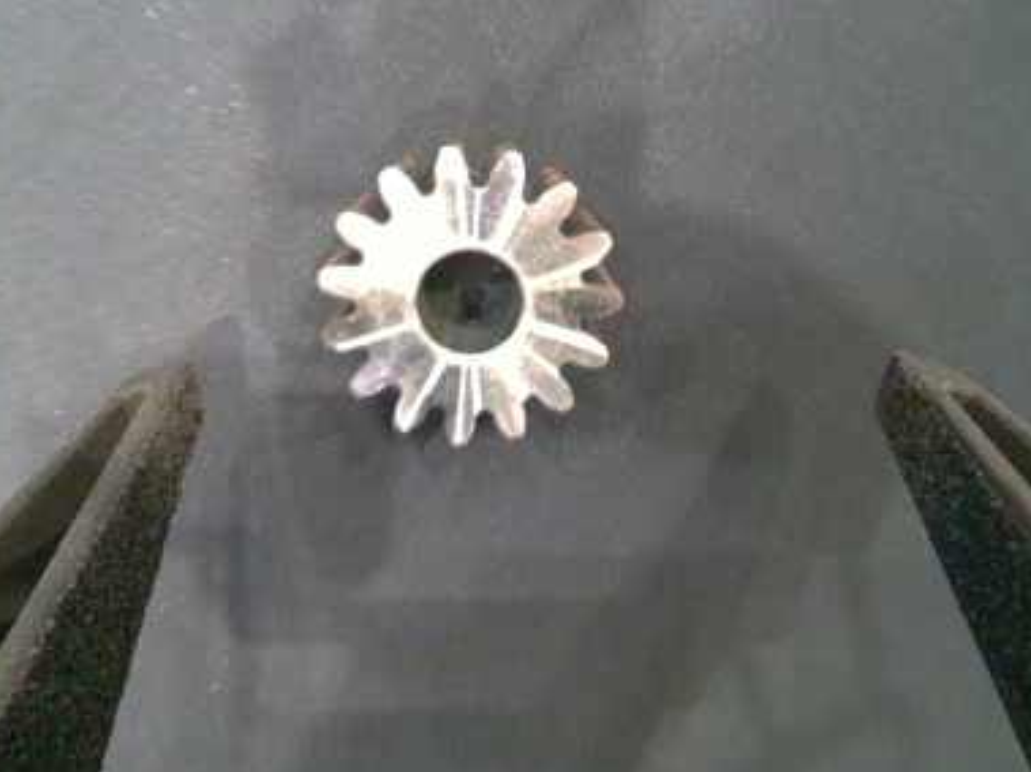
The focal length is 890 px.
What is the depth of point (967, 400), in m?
0.111
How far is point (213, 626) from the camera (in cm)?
17.2
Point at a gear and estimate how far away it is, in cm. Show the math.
Position in the image: (474, 303)
Edge pixels: (454, 144), (483, 412)
Apparent size = √((483 - 454)² + (412 - 144)²) = 270 px
Physical size ≈ 3.7 cm
Distance from the camera = focal length · physical size / apparent size = 890 · 3.7 / 270 = 12.2 cm
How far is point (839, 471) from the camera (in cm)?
16.0
